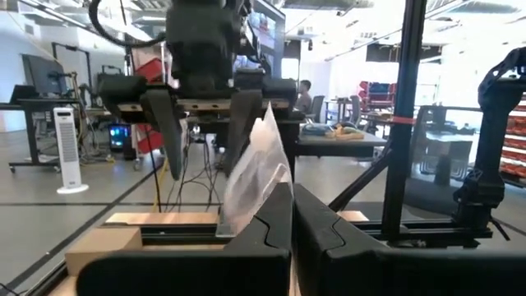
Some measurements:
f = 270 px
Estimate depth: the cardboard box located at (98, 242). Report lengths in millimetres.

Depth: 552 millimeters.

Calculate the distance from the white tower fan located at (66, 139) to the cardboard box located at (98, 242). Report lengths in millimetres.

Estimated: 3171 millimeters.

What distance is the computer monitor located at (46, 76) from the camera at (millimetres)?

Estimated at 3516 millimeters.

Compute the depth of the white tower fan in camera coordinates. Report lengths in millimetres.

Estimated at 3041 millimeters.

